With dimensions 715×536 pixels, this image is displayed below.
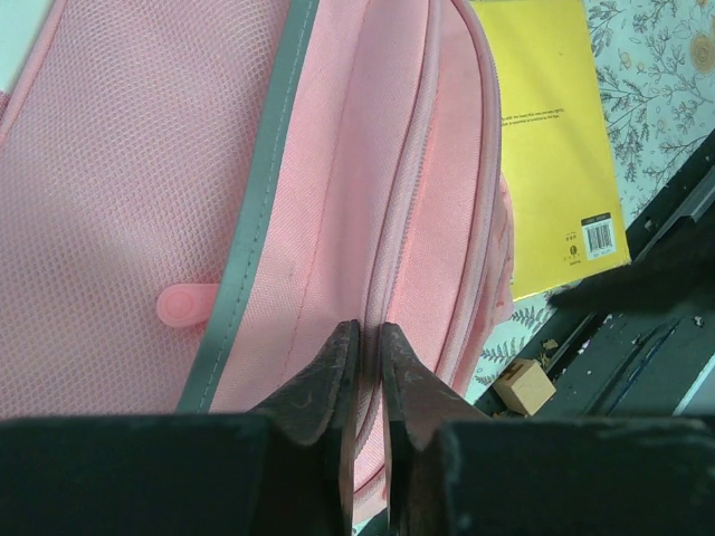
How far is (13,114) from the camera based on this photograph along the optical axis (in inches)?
6.60

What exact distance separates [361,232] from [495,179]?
0.204ft

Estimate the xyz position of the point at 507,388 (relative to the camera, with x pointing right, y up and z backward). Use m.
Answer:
(0.112, -0.089, -0.350)

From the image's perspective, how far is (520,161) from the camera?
1.144 ft

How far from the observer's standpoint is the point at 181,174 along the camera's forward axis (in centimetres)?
17.9

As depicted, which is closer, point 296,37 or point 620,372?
point 296,37

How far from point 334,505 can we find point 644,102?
0.474 m

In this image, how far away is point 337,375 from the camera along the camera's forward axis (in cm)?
9.8

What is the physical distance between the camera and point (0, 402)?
155mm

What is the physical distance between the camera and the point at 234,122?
0.186m

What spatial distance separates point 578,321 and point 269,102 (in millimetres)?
329

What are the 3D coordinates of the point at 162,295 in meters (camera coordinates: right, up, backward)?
(-0.068, -0.010, -0.170)

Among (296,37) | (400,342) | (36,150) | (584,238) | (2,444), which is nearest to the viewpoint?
(2,444)

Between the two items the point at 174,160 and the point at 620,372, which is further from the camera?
the point at 620,372

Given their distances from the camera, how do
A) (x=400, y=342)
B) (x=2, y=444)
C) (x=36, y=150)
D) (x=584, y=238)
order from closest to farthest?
(x=2, y=444) < (x=400, y=342) < (x=36, y=150) < (x=584, y=238)

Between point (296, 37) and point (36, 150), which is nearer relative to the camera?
point (36, 150)

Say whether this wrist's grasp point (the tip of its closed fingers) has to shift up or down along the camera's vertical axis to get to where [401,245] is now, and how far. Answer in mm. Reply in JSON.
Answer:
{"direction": "up", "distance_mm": 28}

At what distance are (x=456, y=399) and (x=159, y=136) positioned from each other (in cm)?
14.7

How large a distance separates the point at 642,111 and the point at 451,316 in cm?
35.2

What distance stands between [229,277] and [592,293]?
14.3cm

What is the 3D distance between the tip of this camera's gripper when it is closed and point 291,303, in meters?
0.039

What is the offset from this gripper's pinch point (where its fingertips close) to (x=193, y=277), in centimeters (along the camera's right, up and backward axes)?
(-6.3, 1.7, -2.7)

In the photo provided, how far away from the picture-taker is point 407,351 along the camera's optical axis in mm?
114

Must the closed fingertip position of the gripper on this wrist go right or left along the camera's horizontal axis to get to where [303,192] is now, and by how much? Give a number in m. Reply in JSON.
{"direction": "left", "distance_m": 0.025}

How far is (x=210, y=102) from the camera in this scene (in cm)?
18.5

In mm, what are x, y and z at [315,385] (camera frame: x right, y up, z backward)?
(-8, -23, -93)

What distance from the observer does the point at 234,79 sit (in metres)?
0.188
